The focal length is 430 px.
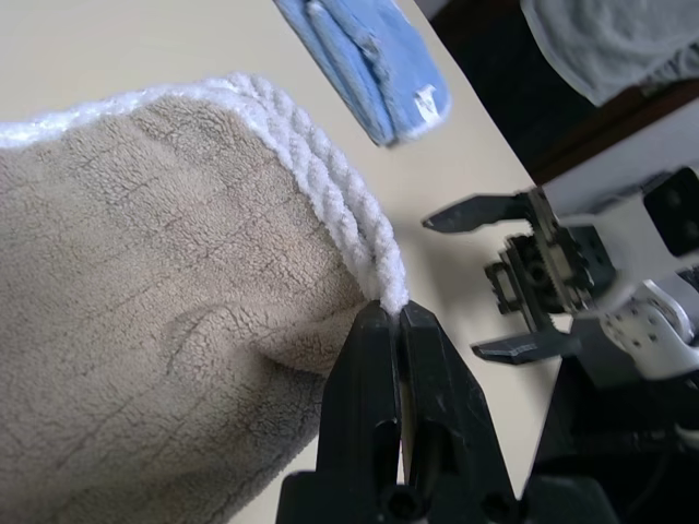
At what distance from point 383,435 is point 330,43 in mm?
363

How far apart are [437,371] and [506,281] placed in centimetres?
20.9

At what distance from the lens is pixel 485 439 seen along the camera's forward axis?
0.092 metres

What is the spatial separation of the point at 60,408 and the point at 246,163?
0.414 feet

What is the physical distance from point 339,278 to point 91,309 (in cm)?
10.4

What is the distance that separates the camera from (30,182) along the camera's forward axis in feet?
0.592

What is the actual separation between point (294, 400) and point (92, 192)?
12.7 centimetres

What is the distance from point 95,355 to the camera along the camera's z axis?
0.560ft

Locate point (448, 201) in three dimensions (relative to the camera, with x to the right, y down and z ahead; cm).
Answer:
(10.0, -6.6, 43.2)

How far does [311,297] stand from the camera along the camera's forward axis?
0.183 m

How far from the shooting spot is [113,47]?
9.20 inches

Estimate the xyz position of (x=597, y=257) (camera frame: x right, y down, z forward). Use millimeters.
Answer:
(156, -6, 267)

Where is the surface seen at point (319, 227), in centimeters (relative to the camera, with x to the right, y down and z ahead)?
(-1.3, -1.8, 19.3)

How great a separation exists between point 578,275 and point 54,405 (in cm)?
27.2

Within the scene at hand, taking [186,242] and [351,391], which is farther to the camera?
[186,242]

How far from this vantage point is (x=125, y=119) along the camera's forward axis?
20.0cm

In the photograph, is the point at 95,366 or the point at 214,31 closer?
the point at 95,366

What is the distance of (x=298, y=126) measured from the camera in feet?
0.708

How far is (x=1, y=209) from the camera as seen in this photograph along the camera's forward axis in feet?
0.567

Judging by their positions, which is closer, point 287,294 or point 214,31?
point 287,294

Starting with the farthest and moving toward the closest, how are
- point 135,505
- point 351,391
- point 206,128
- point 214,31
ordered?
point 214,31 → point 206,128 → point 135,505 → point 351,391

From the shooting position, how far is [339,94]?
37.2cm

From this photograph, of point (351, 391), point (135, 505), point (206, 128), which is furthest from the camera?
point (206, 128)
